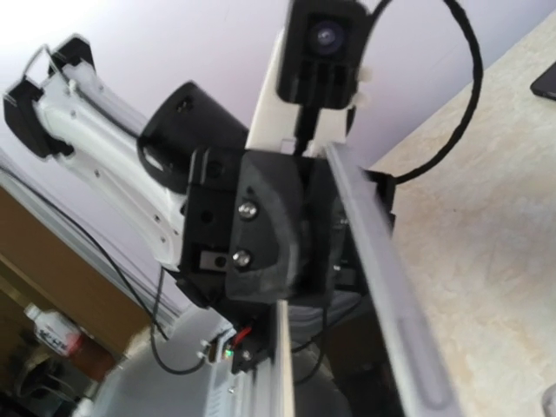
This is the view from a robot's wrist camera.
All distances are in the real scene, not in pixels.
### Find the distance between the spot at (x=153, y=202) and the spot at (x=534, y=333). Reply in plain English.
Close to 31.5 centimetres.

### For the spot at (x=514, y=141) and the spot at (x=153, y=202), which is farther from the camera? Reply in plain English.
I'd go with the spot at (x=514, y=141).

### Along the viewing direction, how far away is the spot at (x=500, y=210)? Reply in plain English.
I'd estimate 39.9 centimetres.

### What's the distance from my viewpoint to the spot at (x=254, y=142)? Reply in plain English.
About 22.3 centimetres.

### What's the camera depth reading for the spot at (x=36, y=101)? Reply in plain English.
Roughly 35.4 centimetres.

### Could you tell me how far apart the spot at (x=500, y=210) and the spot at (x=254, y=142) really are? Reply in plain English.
About 29.0 centimetres, straight-line.

